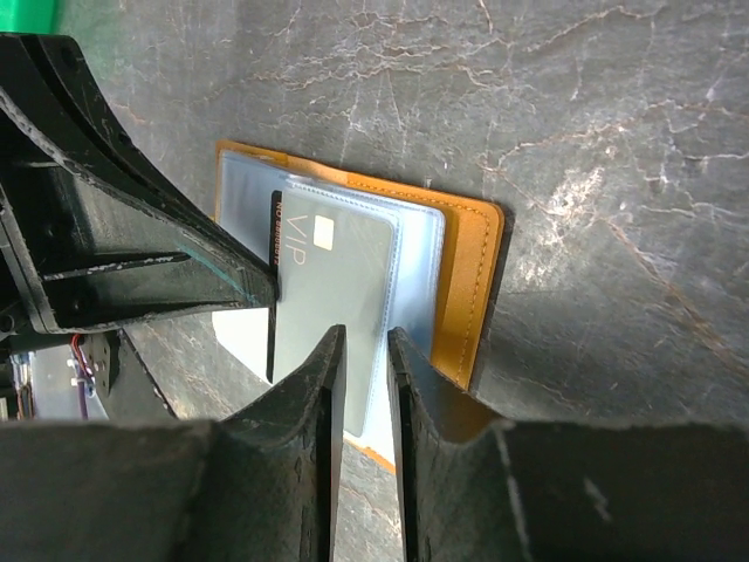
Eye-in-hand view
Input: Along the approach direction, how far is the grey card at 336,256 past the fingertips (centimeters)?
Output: The grey card at 336,256 is 3.1 cm ahead.
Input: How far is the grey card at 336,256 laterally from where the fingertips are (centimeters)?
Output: 1.0 cm to the left or so.
